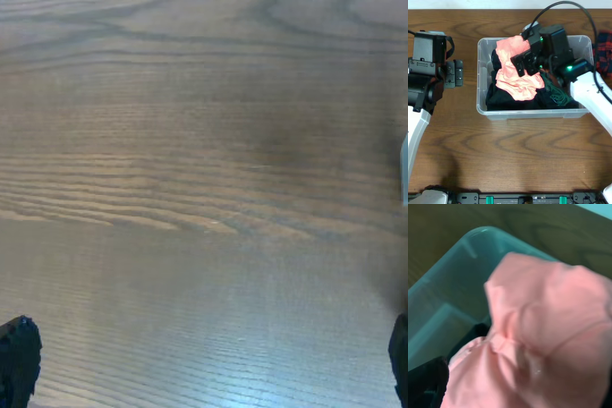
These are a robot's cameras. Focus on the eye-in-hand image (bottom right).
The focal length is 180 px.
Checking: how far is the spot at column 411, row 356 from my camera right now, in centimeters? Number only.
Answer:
21.9
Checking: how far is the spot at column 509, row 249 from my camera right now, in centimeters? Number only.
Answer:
19.9
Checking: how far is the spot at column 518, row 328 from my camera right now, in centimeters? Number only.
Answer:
13.8
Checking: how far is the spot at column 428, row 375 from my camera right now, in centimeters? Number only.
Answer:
8.8
